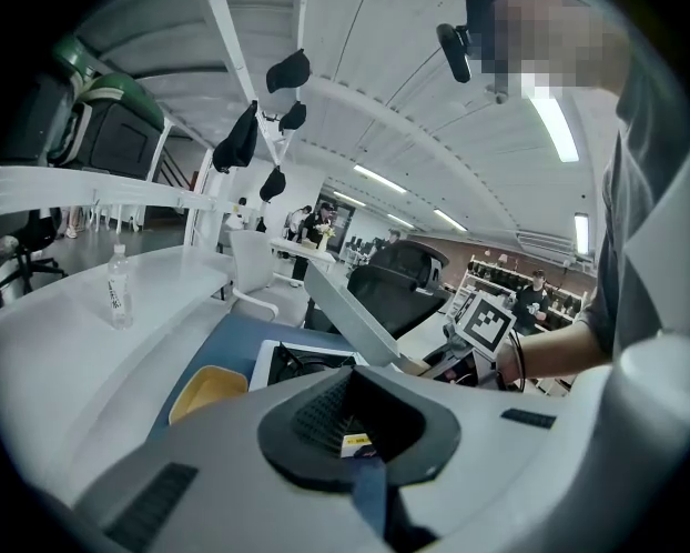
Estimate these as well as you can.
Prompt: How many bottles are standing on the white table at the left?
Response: One

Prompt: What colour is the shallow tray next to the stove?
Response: The shallow tray is yellow.

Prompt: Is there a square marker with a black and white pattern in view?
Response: Yes, there is a square black and white marker on the right.

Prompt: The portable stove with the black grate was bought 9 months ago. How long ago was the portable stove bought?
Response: The portable stove was bought 9 months ago.

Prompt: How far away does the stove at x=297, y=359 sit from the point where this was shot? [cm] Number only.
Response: 34.8

